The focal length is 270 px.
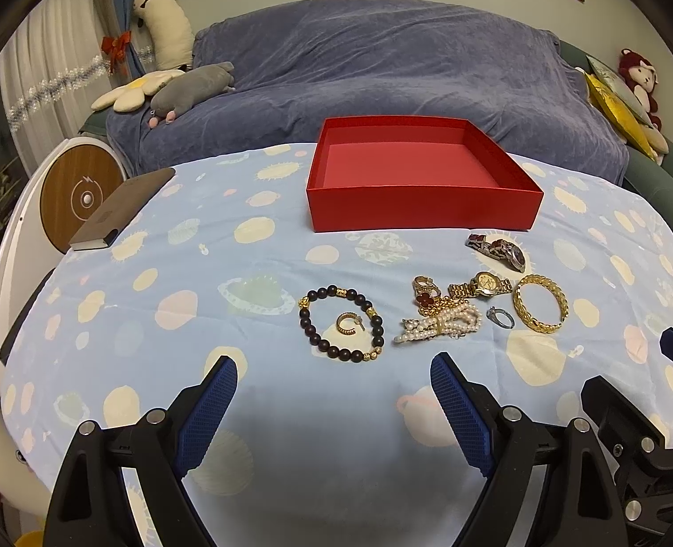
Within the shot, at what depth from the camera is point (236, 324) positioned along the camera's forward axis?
0.661ft

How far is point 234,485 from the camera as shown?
0.119 metres

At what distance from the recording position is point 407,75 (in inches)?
34.63

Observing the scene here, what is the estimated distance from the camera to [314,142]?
814mm

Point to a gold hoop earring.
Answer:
(347, 324)

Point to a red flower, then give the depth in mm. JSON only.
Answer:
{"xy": [425, 298], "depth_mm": 195}

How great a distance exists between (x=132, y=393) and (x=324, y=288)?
0.604ft

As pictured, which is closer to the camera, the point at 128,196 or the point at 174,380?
the point at 174,380

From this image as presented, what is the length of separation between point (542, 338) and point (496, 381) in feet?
0.193

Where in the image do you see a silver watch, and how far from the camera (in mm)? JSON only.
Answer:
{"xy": [500, 250], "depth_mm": 223}

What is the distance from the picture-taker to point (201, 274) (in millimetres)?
244

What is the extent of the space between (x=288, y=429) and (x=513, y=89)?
4.378 feet

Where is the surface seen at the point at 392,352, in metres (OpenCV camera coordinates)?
(0.038, 0.053, 0.176)

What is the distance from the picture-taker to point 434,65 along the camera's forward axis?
871 mm

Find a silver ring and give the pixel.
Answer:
[500, 318]

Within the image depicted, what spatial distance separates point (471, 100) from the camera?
0.698m

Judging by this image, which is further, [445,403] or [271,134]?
[271,134]

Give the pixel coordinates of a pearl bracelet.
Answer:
[440, 327]

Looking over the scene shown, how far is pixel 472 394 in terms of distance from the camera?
0.253ft

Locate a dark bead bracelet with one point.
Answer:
(329, 348)

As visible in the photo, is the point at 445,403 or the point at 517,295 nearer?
the point at 445,403

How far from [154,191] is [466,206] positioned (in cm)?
47.8

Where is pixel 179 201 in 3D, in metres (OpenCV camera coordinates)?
(-0.236, -0.110, 0.356)
